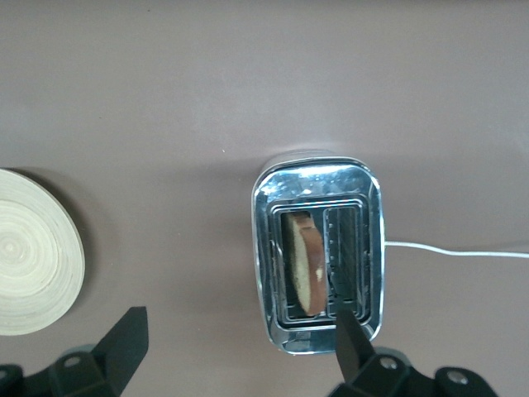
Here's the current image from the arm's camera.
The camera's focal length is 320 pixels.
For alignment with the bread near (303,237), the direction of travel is right.
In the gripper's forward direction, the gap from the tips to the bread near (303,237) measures 17.5 cm.
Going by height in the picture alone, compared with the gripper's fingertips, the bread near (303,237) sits higher.
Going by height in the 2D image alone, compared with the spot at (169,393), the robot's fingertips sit higher.
